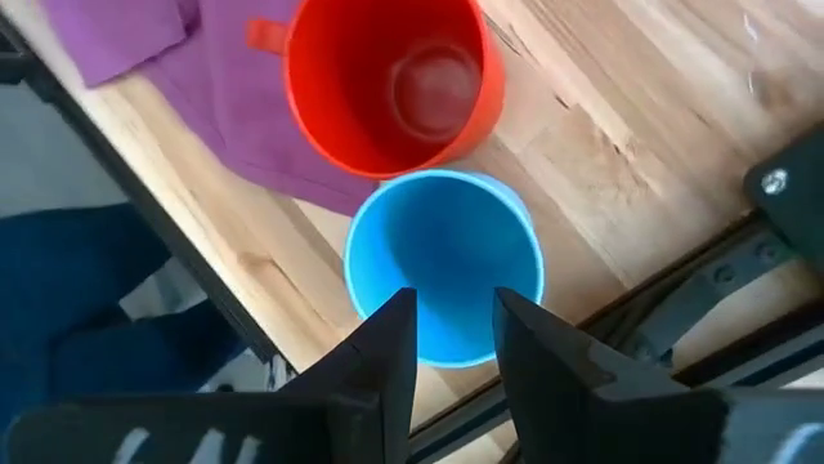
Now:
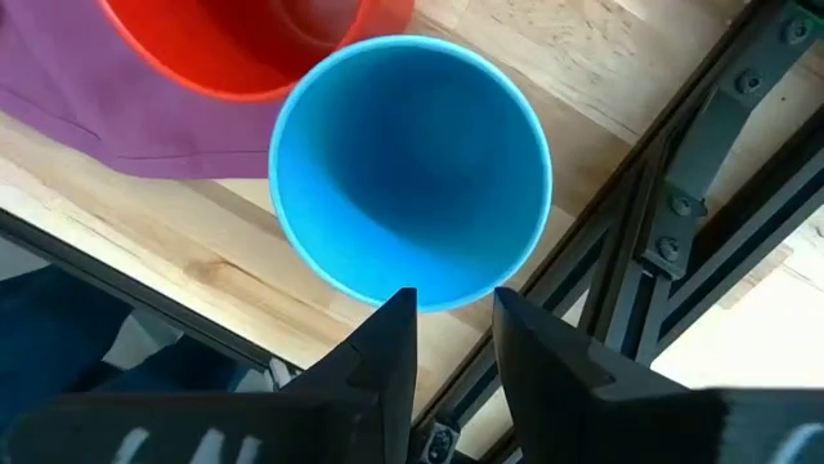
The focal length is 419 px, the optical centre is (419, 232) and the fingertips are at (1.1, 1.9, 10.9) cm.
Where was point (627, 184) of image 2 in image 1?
[611, 320]
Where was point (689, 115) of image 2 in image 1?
[673, 284]
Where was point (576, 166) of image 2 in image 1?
[575, 290]
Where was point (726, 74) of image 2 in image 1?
[709, 264]
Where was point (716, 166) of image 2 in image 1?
[681, 332]
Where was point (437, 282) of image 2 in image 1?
[436, 340]
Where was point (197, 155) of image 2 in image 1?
[288, 175]
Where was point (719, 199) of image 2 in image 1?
[687, 357]
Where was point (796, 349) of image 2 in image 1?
out of view
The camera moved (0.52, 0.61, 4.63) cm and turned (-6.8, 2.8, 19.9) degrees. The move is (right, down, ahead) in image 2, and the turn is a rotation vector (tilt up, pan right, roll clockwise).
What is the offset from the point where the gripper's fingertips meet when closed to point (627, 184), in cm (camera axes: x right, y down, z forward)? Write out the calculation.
Match in image 1: (611, 320)
Lens distortion: small
Corrected for the turn = (611, 320) rotated by (6.8, -2.8, -19.9) degrees = (595, 204)
Parallax in x = 595 - 627 = -32 px
Pixels from centre = 595 - 419 = 176 px
Depth = (focal length × move right - pixels from centre × move ahead) / parallax = (419 × 0.52 - 176 × 4.63) / (-32) = (217.88 - 814.88) / (-32) = -597 / (-32) = 18.7 cm
Right of the camera = (x - centre x) × depth / focal length = (627 - 419) × 18.7 / 419 = 9.3 cm
Down from the camera = (y - centre y) × depth / focal length = (184 - 232) × 18.7 / 419 = -2.1 cm
Offset = (right, down, depth) - fingertips = (9.3, -2.1, 18.7) - (1.1, 1.9, 10.9) = (8.2, -4.0, 7.8) cm
Is that point where the fingertips would close? no
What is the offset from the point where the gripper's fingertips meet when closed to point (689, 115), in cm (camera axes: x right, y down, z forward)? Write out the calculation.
Match in image 1: (673, 284)
Lens distortion: small
Corrected for the turn = (673, 284) rotated by (6.8, -2.8, -19.9) degrees = (641, 150)
Parallax in x = 641 - 689 = -48 px
Pixels from centre = 641 - 419 = 222 px
Depth = (focal length × move right - pixels from centre × move ahead) / parallax = (419 × 0.52 - 222 × 4.63) / (-48) = (217.88 - 1027.86) / (-48) = -809.98 / (-48) = 16.9 cm
Right of the camera = (x - centre x) × depth / focal length = (689 - 419) × 16.9 / 419 = 10.9 cm
Down from the camera = (y - centre y) × depth / focal length = (115 - 232) × 16.9 / 419 = -4.7 cm
Offset = (right, down, depth) - fingertips = (10.9, -4.7, 16.9) - (1.1, 1.9, 10.9) = (9.8, -6.6, 6.0) cm
Is that point where the fingertips would close? no
